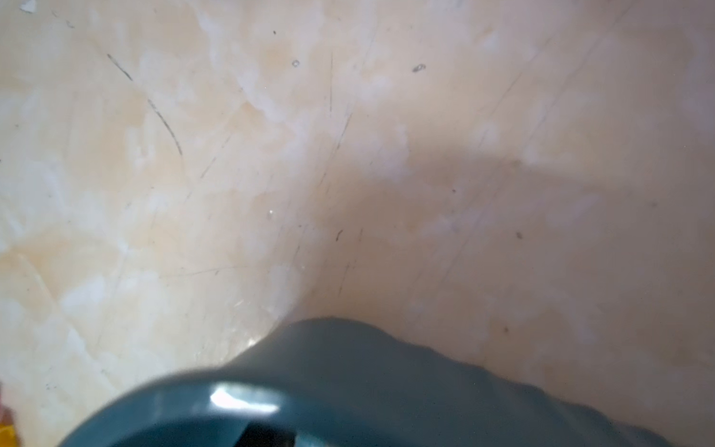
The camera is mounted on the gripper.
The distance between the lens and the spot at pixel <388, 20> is 10.5 centimetres.
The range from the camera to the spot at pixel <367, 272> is 10.8 centimetres.
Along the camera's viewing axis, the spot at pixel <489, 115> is 10.1 centimetres out.
